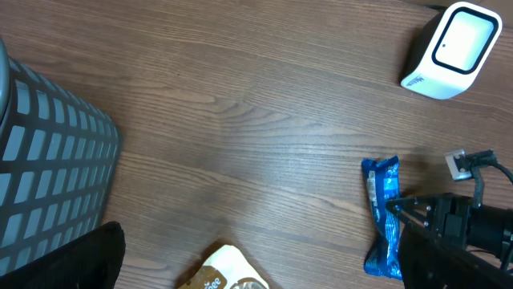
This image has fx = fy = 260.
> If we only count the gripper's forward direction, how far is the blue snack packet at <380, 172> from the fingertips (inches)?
Looks like 11.3 inches.
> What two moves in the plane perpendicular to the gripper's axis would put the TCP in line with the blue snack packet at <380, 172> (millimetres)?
It's 197 millimetres right and 150 millimetres down.
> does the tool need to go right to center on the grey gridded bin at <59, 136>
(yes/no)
No
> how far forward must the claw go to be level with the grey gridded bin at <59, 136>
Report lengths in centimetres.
15.0 centimetres ahead.
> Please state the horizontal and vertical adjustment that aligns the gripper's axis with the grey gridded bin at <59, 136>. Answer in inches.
It's 7.3 inches left and 1.0 inches down in the gripper's frame.
